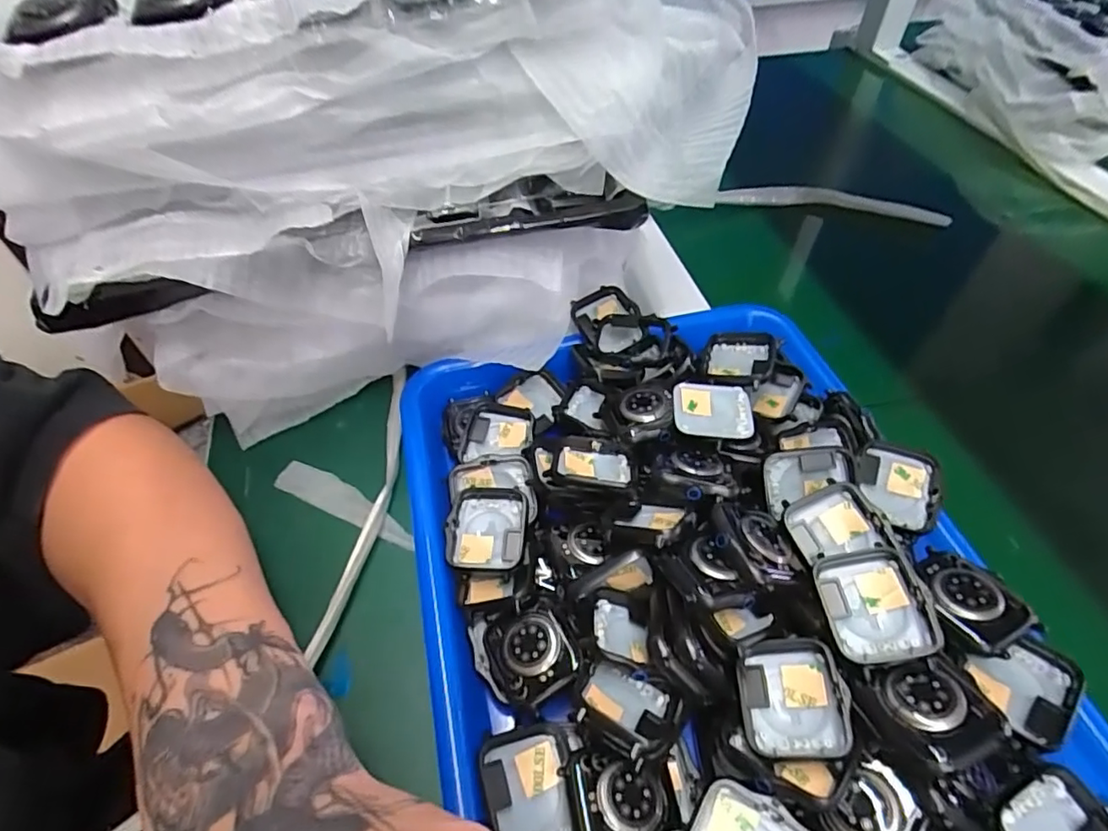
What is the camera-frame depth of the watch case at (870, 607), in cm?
22.9
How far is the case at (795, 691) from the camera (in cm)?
22.1
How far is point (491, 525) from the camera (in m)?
0.278
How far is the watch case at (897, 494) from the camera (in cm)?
28.2
